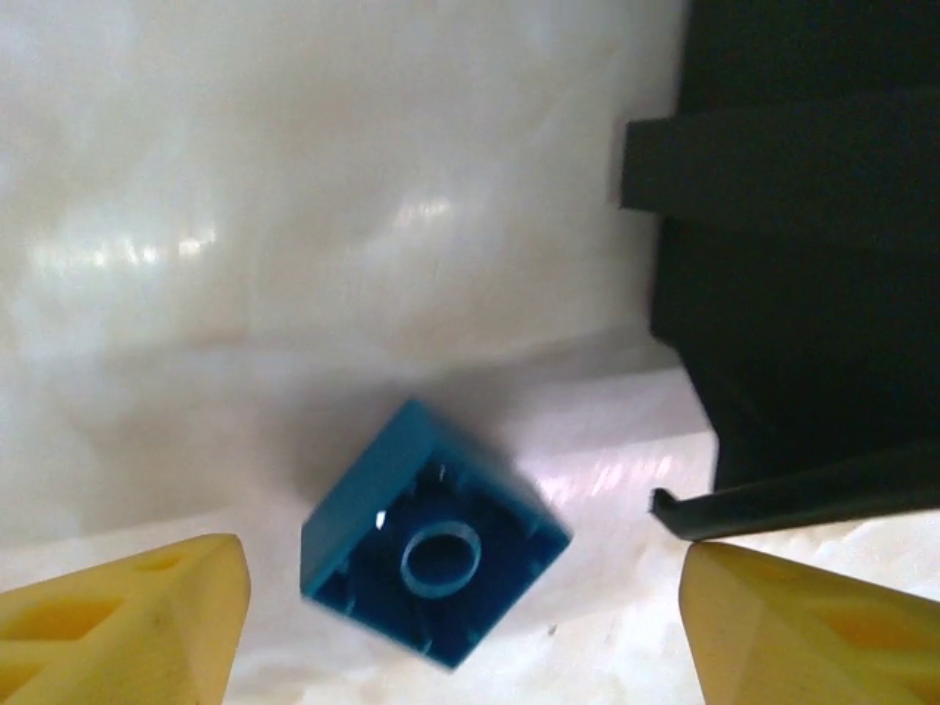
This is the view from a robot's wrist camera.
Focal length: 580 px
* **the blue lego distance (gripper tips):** 0.6cm
